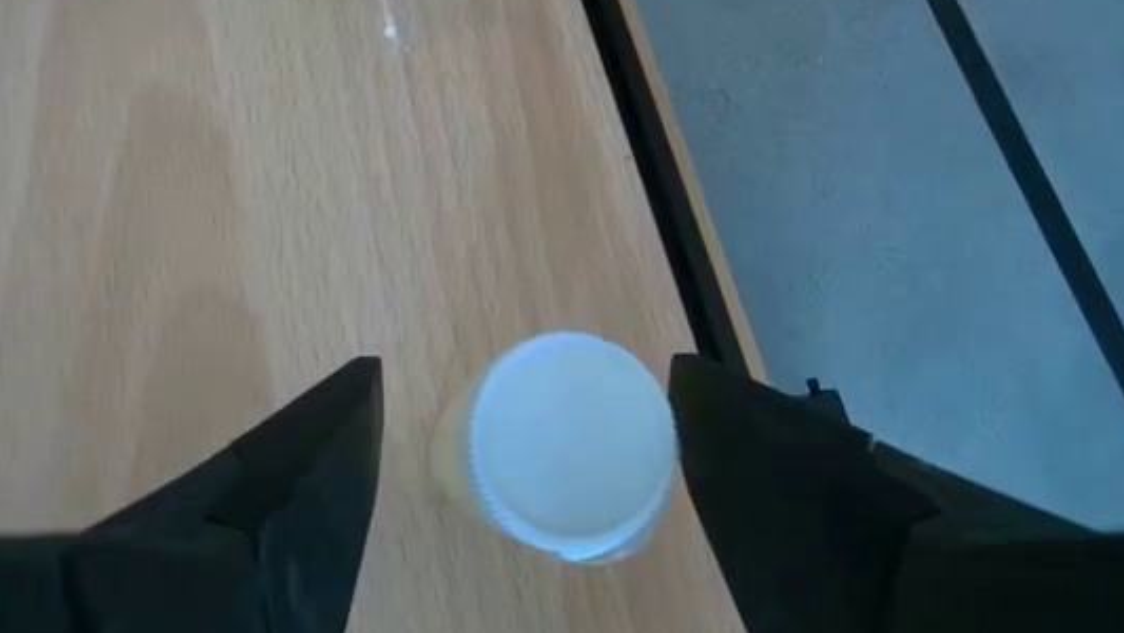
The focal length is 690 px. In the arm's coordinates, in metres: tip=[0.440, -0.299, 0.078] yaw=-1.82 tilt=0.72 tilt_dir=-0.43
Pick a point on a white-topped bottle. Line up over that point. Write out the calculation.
White-topped bottle: pixel (568, 444)
Spot straight below the gripper: (532, 391)
Error right in the picture ≈ -0.002 m
Error up in the picture ≈ -0.011 m
Picture right, in the arm's axes = (cos(yaw), sin(yaw)) = (cos(-1.82), sin(-1.82)) = (-0.247, -0.969)
Picture up, in the arm's axes = (-sin(yaw), cos(yaw)) = (0.969, -0.247)
Move = error right × picture right + error up × picture up = -0.002 × (-0.247, -0.969) + (-0.011) × (0.969, -0.247) = (-0.010, 0.005) m
New position = tip + move = (0.440, -0.299) + (-0.010, 0.005) = (0.430, -0.294) m
Length of the move = √((-0.010)² + 0.005²) = 0.011 m
Already lined up (within 0.02 m)? 0.011 < 0.02, so yes
